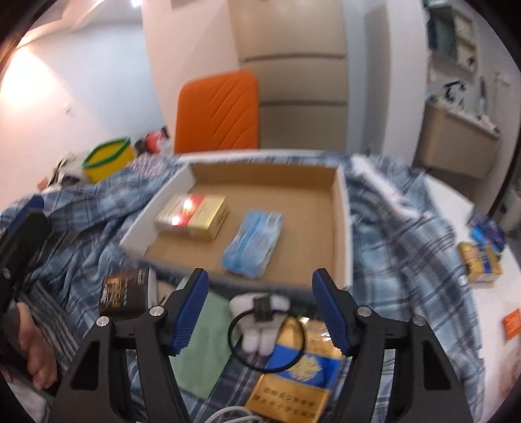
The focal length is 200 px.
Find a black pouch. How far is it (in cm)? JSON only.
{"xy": [122, 291], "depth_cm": 14.6}
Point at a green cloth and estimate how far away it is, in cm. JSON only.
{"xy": [198, 345], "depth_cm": 13.6}
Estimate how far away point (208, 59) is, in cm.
110.0
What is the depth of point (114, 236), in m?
0.24
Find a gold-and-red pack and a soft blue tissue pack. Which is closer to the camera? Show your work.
Gold-and-red pack: at (191, 212), depth ≈ 24.0 cm
Soft blue tissue pack: at (252, 242), depth ≈ 19.6 cm
Depths: 19.6 < 24.0
Answer: soft blue tissue pack
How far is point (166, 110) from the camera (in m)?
1.45
